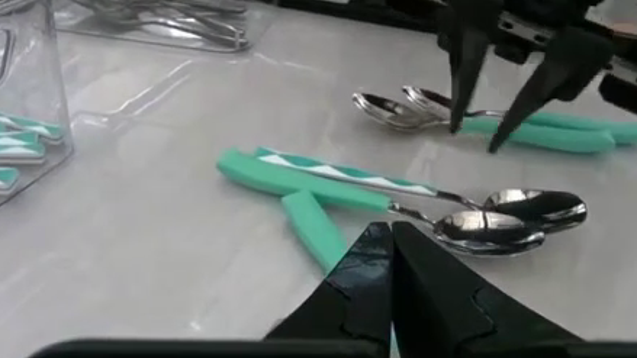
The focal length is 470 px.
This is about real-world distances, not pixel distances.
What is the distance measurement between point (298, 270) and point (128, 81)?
0.25 metres

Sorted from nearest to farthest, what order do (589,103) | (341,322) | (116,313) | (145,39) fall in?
1. (341,322)
2. (116,313)
3. (589,103)
4. (145,39)

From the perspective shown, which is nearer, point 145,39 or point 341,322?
point 341,322

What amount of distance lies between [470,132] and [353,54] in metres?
0.17

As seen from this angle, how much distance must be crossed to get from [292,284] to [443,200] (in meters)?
0.12

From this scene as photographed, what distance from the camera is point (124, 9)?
1.648ft

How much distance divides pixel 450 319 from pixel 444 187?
10.10 inches

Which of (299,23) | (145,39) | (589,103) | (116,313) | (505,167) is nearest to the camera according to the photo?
(116,313)

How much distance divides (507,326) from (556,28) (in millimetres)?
244

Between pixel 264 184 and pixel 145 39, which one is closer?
pixel 264 184

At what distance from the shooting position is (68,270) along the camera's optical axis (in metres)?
0.24

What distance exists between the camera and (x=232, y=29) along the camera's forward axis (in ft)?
1.59

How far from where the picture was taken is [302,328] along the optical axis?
61 millimetres

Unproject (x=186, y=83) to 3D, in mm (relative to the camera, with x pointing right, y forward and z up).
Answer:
(-112, 405, 82)

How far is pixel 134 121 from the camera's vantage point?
1.156ft

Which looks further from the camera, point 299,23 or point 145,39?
point 299,23

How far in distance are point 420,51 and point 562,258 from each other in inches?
11.51

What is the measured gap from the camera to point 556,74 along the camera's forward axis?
24.9cm

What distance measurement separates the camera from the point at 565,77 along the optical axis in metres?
0.25

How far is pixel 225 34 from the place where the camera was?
18.93 inches

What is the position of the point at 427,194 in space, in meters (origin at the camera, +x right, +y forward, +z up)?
(0.068, 0.289, -0.010)

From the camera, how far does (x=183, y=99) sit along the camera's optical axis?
1.253 ft

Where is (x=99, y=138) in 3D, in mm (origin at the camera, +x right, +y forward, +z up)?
(-152, 333, 29)
